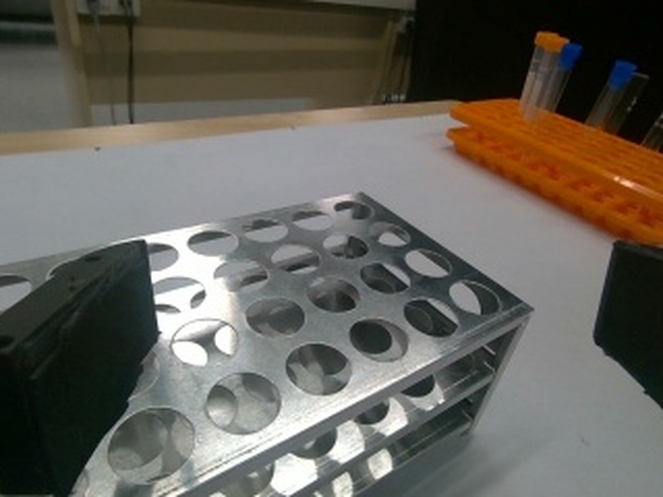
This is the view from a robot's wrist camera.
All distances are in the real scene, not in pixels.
Let me check the distance from point (400,446) to point (214,251). Roughly is fine.
=> I'd say 0.11 m.
whats closer to the camera point (257,413) or point (423,305)
=> The closer one is point (257,413).
is point (645,172) further away than 0.2 m from cam
Write 1 for yes and 0 for no.
=> 1
I need the actual distance from point (645,172) to point (622,94), not the on-screen one. Roughly is fine.
=> Best guess: 0.08 m.
Tell me the distance from the viewpoint to point (400,446). Roughly is fine.
=> That's 0.18 m.
Answer this for the image: point (100,235) closer to the camera than point (622,94)? Write 1 for yes and 0 for no.
=> 1
Point (423,305) from point (257,413), distance? Roughly is fine.
=> 0.07 m or so.
